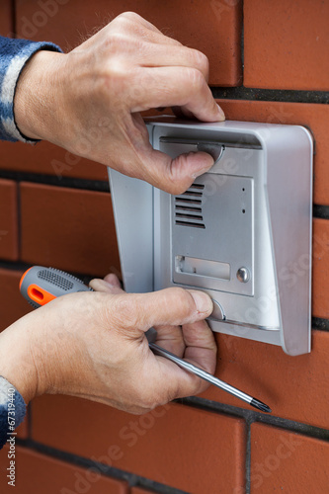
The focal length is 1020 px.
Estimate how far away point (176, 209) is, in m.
0.69
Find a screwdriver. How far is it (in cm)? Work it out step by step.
Location: (65, 284)
Edges: (26, 272), (271, 410)
Span in pixels = sqrt((271 - 26)^2 + (410 - 272)^2) = 281 px
True span ≈ 20.0 cm
Depth = focal length * true span / span in pixels = 1020 * 20.0 / 281 = 72.6 cm
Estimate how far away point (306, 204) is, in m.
0.65
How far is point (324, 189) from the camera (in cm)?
64.9
